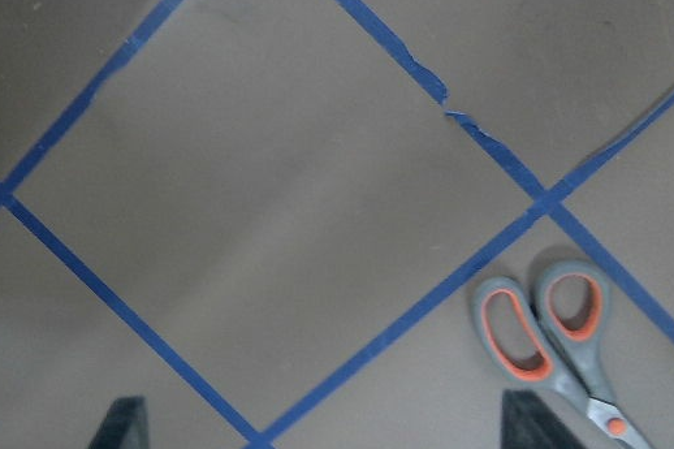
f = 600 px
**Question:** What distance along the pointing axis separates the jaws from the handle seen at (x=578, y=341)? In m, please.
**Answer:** 0.189 metres

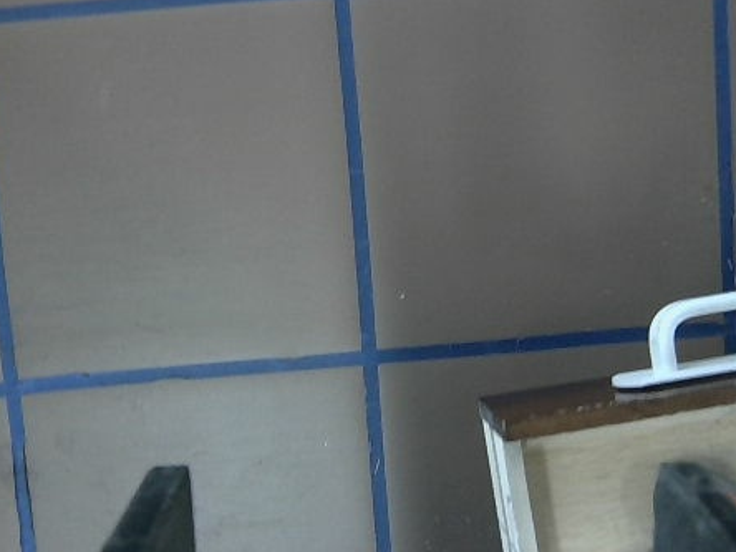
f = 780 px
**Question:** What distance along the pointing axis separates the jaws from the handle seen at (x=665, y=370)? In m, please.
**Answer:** 0.193 metres

